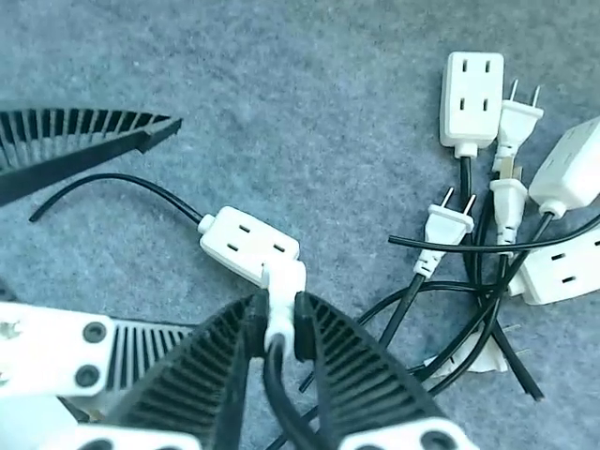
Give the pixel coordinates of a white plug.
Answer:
[282, 278]

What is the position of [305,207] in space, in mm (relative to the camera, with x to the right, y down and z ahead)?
(-4, -10, 246)

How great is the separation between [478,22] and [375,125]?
0.282 ft

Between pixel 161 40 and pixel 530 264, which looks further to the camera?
pixel 161 40

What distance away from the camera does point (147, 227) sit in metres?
0.26

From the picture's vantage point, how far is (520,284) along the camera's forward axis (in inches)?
8.49

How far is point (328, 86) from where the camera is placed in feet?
0.83

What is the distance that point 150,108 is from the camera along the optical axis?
265 millimetres

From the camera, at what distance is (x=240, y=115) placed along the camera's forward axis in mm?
258

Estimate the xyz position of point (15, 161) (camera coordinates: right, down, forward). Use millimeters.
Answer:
(-82, -18, 117)

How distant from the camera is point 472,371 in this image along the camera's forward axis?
21.8 centimetres

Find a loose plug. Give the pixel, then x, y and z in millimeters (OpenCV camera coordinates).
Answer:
[518,117], at (112, -58, 229)

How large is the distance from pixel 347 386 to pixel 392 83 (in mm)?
203

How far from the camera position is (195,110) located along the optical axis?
262 millimetres

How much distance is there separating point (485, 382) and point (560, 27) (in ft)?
0.67

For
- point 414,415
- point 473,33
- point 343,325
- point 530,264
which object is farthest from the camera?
point 473,33

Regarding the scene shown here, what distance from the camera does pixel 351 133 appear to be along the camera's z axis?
24.9 centimetres

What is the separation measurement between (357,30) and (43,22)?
0.690 ft

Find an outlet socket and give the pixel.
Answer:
[248, 247]

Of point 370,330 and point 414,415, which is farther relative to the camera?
point 370,330
